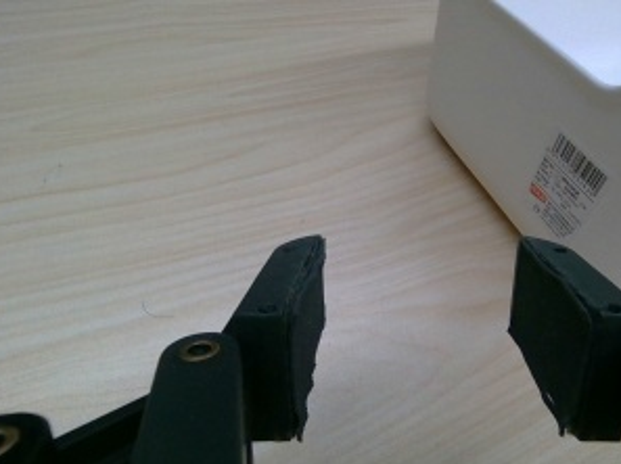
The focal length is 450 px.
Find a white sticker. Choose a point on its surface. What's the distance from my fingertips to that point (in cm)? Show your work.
Where the fingertips would meet: at (423, 276), depth ≈ 11.2 cm
White sticker: at (569, 182), depth ≈ 16.0 cm
Forward = object depth − fingertip depth = 16.0 − 11.2 = 4.8 cm
Right of the fingertips ≈ 5.7 cm
Down from the fingertips ≈ -3.0 cm
Distance = √(forward² + right² + down²) = √(4.8² + 5.7² + (-3.0)²) = 8.0 cm
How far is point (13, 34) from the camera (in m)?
0.277
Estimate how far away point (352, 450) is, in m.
0.147
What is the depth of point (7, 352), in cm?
15.7
